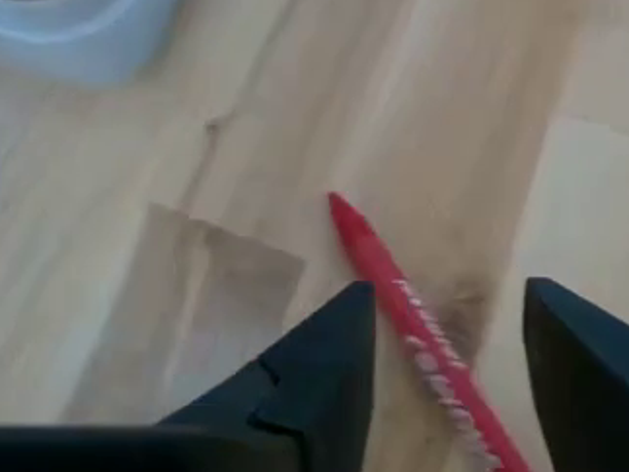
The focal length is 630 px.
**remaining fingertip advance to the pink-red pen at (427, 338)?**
2.5 cm

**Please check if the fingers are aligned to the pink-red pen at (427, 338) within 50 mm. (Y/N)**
Y

